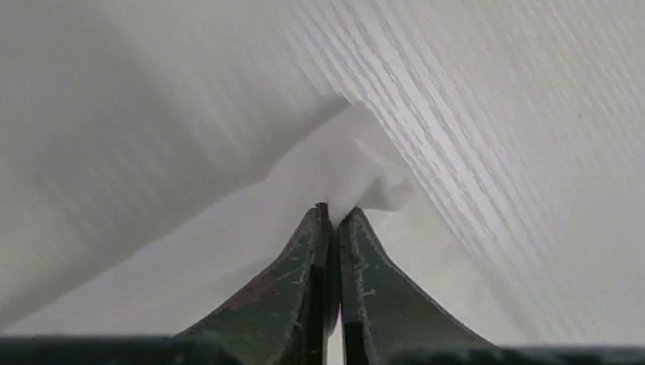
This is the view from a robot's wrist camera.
Looking through the camera, the white t-shirt at (352, 157) is about 0.191 meters away.
The white t-shirt at (352, 157) lies at a distance from the surface at (58, 112) of about 0.087 meters.
Measured from the camera, the surface at (456, 280) is 0.206 meters away.
The z-distance from the camera to the surface at (447, 306) is 0.207 meters.
The camera sees the surface at (7, 133) at a depth of 0.174 meters.
The scene depth at the surface at (163, 81) is 0.178 meters.
